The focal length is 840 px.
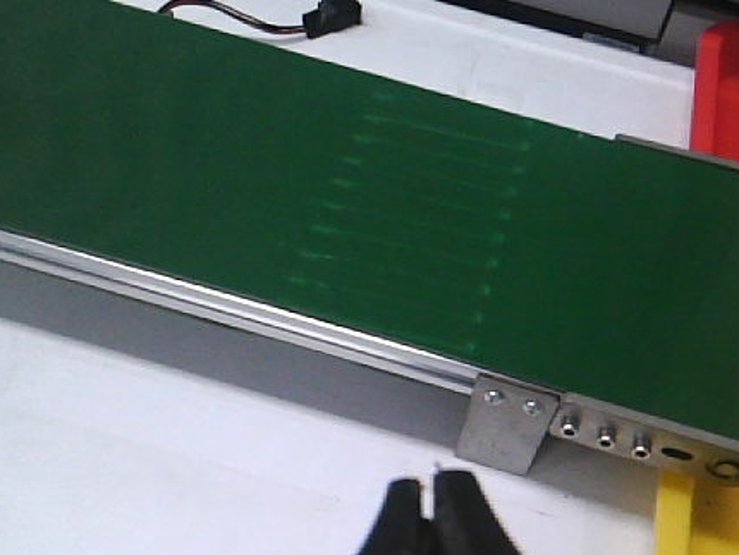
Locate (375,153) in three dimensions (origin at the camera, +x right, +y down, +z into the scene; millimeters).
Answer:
(3, -58, 396)

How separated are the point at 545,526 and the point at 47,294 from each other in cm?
26.3

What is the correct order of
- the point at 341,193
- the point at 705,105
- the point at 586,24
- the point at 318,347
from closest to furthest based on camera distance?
the point at 318,347, the point at 341,193, the point at 705,105, the point at 586,24

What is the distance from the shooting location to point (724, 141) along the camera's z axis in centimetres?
51.2

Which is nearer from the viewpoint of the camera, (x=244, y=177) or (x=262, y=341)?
(x=244, y=177)

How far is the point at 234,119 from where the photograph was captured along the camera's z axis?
15.94 inches

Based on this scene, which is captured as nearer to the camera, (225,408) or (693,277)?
(693,277)

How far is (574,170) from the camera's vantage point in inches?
15.56

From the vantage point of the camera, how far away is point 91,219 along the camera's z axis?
36.3cm

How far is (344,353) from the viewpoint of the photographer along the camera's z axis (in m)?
0.34

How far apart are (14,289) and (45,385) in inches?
2.33

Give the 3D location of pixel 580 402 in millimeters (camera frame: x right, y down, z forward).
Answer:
(82, 49, 319)

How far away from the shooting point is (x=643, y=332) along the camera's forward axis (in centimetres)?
34.0

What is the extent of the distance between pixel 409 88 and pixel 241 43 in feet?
0.29

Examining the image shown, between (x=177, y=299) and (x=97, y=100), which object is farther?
(x=97, y=100)

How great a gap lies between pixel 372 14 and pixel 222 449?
1.065 feet

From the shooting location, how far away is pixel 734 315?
0.35 meters

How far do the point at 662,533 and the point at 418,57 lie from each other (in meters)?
0.34

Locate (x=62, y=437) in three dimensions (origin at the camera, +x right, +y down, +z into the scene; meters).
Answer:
(-0.134, 0.070, 0.381)

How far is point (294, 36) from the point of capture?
1.815 ft

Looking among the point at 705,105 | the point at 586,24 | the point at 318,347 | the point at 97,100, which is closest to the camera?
the point at 318,347

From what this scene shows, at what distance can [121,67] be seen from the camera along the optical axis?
1.383 feet

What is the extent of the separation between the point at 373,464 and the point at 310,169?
0.14 meters
